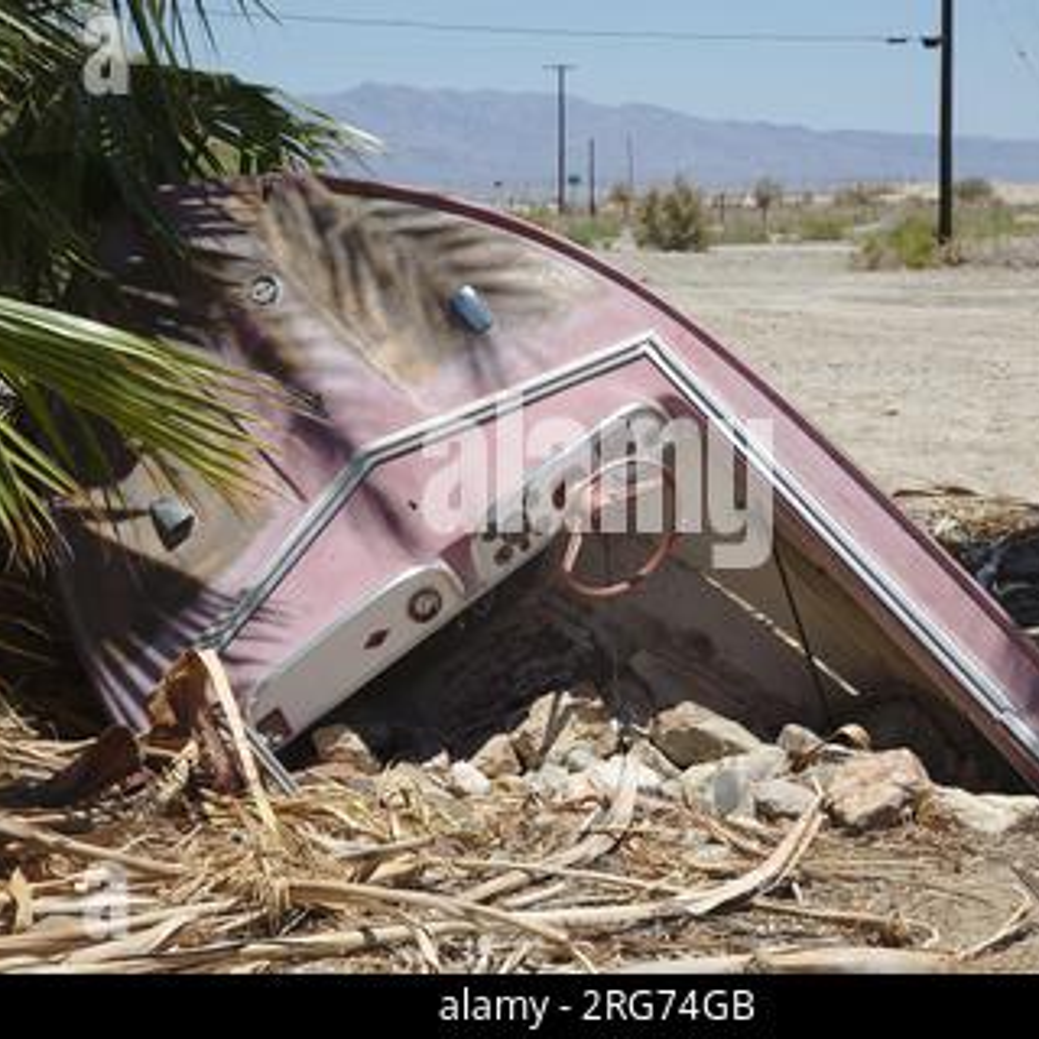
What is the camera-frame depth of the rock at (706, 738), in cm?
586.3
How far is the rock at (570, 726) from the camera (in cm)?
588.7
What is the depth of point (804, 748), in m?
5.814
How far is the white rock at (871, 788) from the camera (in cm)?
542.6
